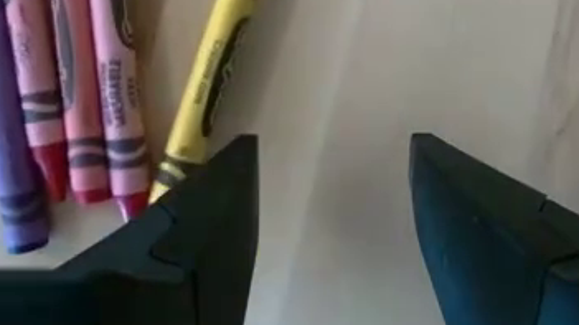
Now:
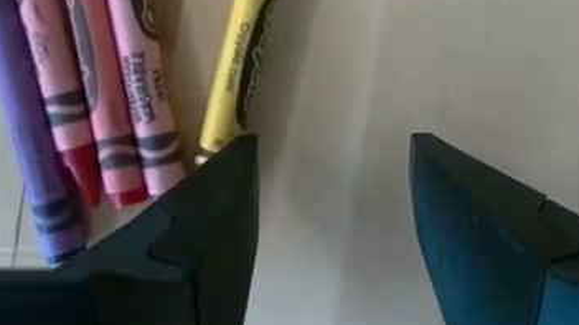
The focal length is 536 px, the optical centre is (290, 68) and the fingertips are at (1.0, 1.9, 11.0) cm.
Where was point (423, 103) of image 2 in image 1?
[381, 124]
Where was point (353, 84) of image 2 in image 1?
[316, 104]
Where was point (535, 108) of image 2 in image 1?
[482, 137]
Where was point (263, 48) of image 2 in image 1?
[232, 66]
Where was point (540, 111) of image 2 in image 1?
[486, 141]
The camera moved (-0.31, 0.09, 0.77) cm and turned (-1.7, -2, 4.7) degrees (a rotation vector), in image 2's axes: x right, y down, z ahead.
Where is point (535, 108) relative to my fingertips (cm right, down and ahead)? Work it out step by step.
In image 1: (482, 137)
Lens distortion: small
Corrected for the turn = (482, 137) rotated by (1.7, 2, -4.7) degrees = (507, 105)
Disparity in x = 507 - 535 = -28 px
Pixels from centre = 507 - 290 = 217 px
Depth = (focal length * move right - pixels from centre * move ahead) / disparity = (536 * (-0.31) - 217 * 0.77) / (-28) = (-166.16 - 167.09) / (-28) = -333.25 / (-28) = 11.9 cm
Right of the camera = (x - centre x) * depth / focal length = (535 - 290) * 11.9 / 536 = 5.4 cm
Down from the camera = (y - centre y) * depth / focal length = (108 - 68) * 11.9 / 536 = 0.9 cm
From the fingertips = (right, down, depth) - fingertips = (5.4, 0.9, 11.9) - (1.0, 1.9, 11.0) = (4.4, -1.0, 0.9) cm
Would the fingertips close on that exact spot? maybe
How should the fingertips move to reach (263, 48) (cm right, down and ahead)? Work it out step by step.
In image 1: (232, 66)
Lens distortion: small
Corrected for the turn = (232, 66) rotated by (1.7, 2, -4.7) degrees = (250, 54)
Disparity in x = 250 - 263 = -13 px
Pixels from centre = 250 - 290 = -40 px
Depth = (focal length * move right - pixels from centre * move ahead) / disparity = (536 * (-0.31) - (-40) * 0.77) / (-13) = (-166.16 - (-30.8)) / (-13) = -135.36 / (-13) = 10.4 cm
Right of the camera = (x - centre x) * depth / focal length = (263 - 290) * 10.4 / 536 = -0.5 cm
Down from the camera = (y - centre y) * depth / focal length = (48 - 68) * 10.4 / 536 = -0.4 cm
From the fingertips = (right, down, depth) - fingertips = (-0.5, -0.4, 10.4) - (1.0, 1.9, 11.0) = (-1.5, -2.3, -0.6) cm
Would the fingertips close on that exact spot? no
